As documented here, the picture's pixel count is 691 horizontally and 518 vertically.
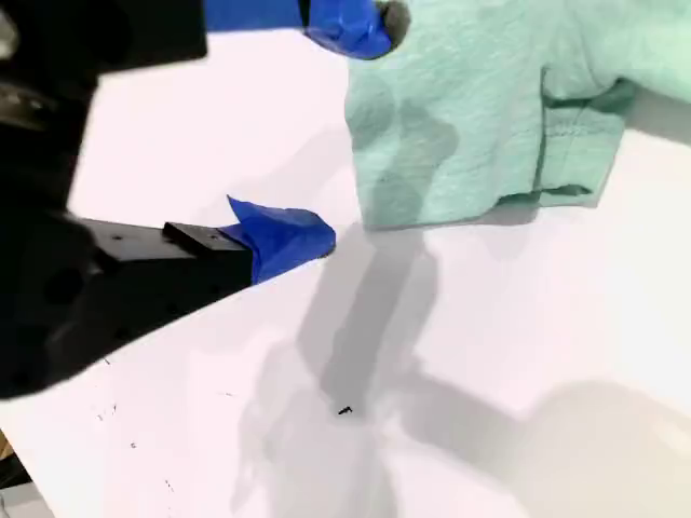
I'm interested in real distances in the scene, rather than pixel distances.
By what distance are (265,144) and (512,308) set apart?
0.101 m

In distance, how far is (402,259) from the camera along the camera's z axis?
0.390 feet

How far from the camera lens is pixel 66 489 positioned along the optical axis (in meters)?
0.245

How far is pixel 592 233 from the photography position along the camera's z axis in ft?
0.301

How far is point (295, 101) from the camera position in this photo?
143mm

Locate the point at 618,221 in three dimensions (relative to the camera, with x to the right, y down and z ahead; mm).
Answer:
(57, -9, 89)

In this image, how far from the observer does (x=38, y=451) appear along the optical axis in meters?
0.275

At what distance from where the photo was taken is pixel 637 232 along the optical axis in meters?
0.086

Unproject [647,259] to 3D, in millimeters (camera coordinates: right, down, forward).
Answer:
(61, -1, 86)

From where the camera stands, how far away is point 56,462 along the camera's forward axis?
258mm

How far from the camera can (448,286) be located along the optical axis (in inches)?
4.41

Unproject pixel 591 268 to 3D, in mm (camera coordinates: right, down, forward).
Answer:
(53, 1, 92)

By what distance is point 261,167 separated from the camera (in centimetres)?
15.3
